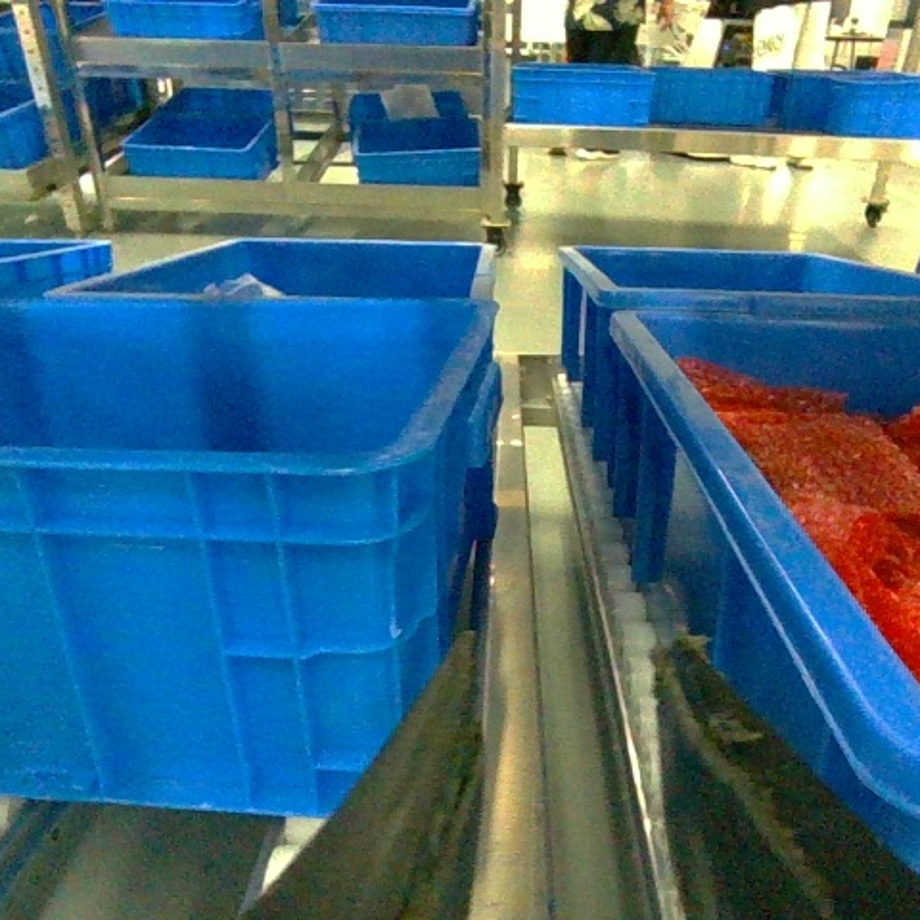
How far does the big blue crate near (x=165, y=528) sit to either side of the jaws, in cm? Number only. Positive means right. -12.7
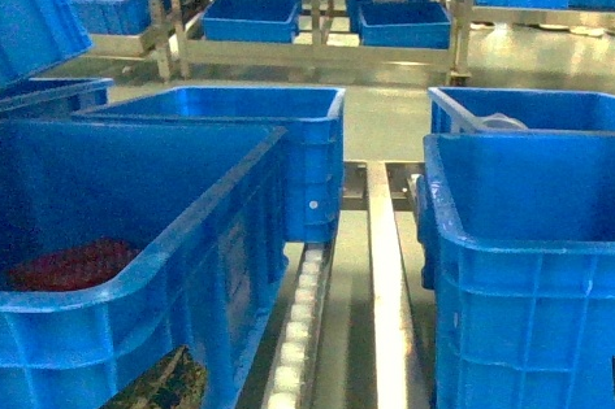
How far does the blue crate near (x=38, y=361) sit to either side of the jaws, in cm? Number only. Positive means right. -14.3
